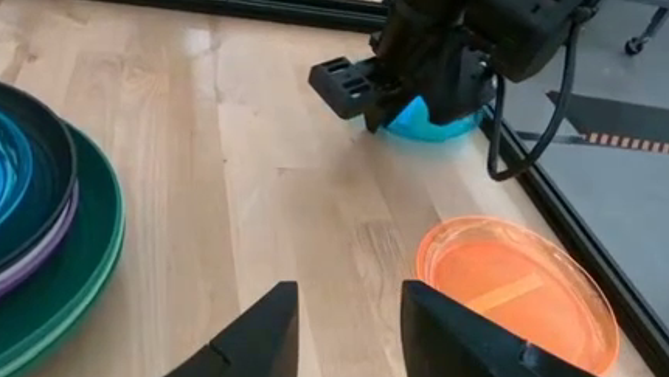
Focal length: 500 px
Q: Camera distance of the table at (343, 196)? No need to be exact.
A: 17 inches
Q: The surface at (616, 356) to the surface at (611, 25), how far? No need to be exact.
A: 166 inches
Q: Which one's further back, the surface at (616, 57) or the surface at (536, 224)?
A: the surface at (616, 57)
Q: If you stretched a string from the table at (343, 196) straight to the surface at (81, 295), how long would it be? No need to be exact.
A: 10 inches
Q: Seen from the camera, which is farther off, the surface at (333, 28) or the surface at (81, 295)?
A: the surface at (333, 28)
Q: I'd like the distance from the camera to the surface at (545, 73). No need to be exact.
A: 119 inches
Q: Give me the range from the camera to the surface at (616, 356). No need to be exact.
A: 15 inches
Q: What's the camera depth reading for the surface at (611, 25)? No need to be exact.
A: 155 inches
